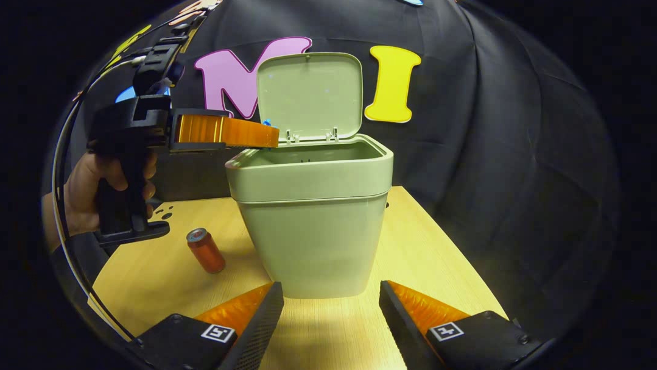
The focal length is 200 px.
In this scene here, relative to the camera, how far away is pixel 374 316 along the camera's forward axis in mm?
255

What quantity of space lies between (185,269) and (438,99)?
93.4 centimetres

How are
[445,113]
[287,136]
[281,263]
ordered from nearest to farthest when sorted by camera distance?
1. [281,263]
2. [287,136]
3. [445,113]

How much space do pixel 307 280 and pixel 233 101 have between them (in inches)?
21.71

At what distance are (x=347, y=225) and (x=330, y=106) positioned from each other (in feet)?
0.815

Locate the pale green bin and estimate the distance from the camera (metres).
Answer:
[311,221], 0.214 metres

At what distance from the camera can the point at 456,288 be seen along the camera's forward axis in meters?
0.274

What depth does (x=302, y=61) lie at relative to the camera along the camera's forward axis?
28.7 cm

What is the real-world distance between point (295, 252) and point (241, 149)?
483mm

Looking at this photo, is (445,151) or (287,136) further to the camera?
(445,151)

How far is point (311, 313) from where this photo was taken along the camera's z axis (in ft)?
0.893

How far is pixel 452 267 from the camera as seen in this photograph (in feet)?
1.078

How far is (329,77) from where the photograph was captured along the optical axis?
1.011 ft

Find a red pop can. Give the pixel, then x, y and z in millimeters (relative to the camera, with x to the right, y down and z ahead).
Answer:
(205, 250), at (-266, 153, 339)

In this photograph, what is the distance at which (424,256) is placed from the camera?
374 millimetres

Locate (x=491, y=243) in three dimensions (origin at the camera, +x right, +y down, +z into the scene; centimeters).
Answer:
(60.1, 22.1, 50.0)

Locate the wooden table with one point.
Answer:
(329, 355)

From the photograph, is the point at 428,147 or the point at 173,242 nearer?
the point at 173,242

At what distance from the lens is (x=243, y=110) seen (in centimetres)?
50.0

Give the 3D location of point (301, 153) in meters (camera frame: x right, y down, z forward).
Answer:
(-0.051, -0.069, 0.373)
